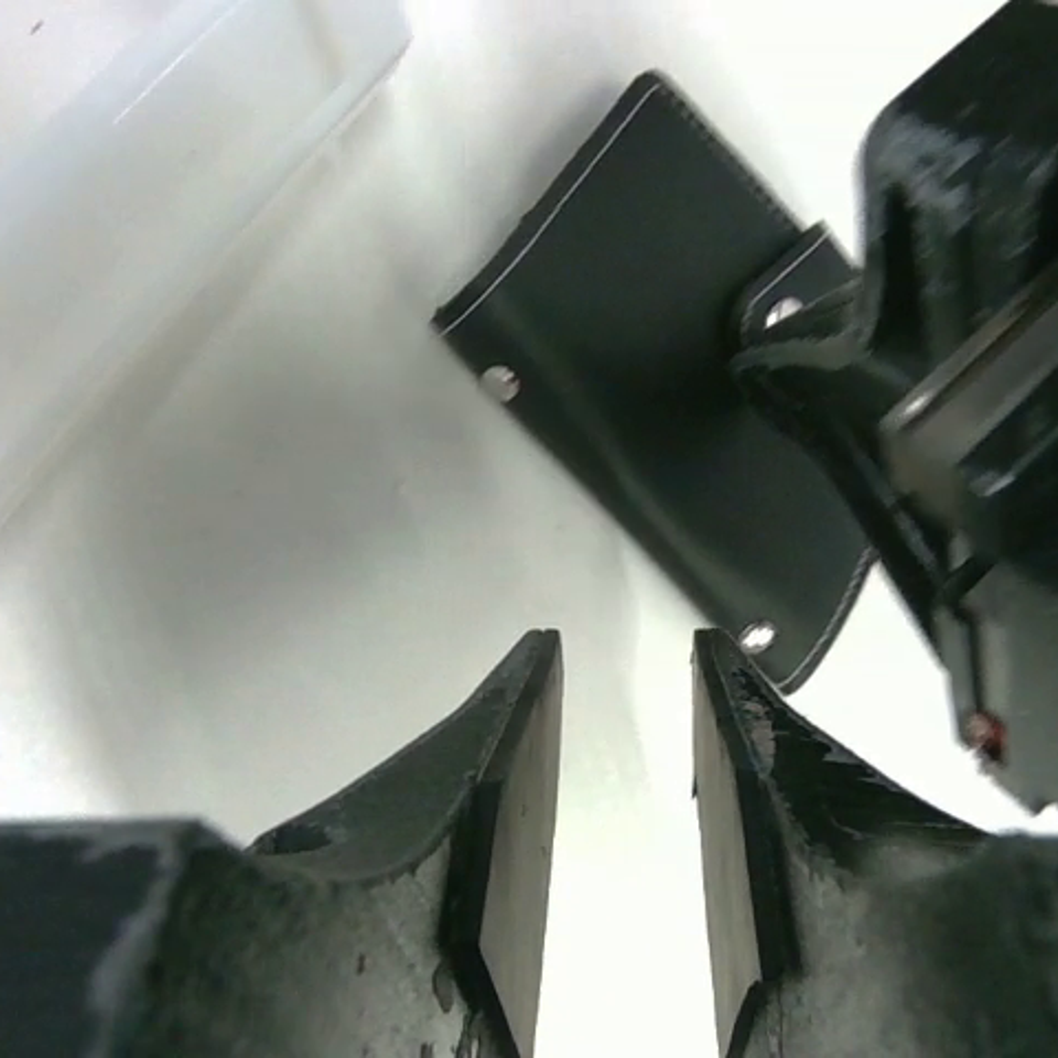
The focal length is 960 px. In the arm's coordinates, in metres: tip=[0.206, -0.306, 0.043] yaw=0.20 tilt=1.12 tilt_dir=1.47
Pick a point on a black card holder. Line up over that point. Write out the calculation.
Black card holder: at (607, 307)
Spot straight below the gripper: (626, 650)
Error right in the picture ≈ 0.010 m
Error up in the picture ≈ 0.066 m
Picture right, in the arm's axes = (cos(yaw), sin(yaw)) = (cos(0.20), sin(0.20)) = (0.980, 0.199)
Picture up, in the arm's axes = (-sin(yaw), cos(yaw)) = (-0.199, 0.980)
Move = error right × picture right + error up × picture up = 0.010 × (0.980, 0.199) + 0.066 × (-0.199, 0.980) = (-0.003, 0.067) m
Target = tip + move = (0.206, -0.306) + (-0.003, 0.067) = (0.203, -0.239) m
Distance to move = √((-0.003)² + 0.067²) = 0.067 m
Lined up before the move (within 0.02 m)? 0.067 ≥ 0.02, so no
